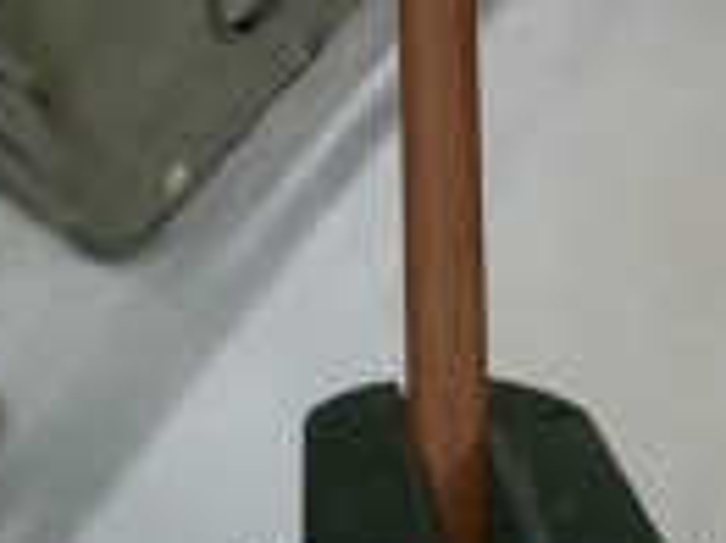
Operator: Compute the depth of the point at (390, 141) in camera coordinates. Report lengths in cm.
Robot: 24.8 cm
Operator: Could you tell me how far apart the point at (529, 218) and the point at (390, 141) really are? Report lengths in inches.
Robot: 1.3 in
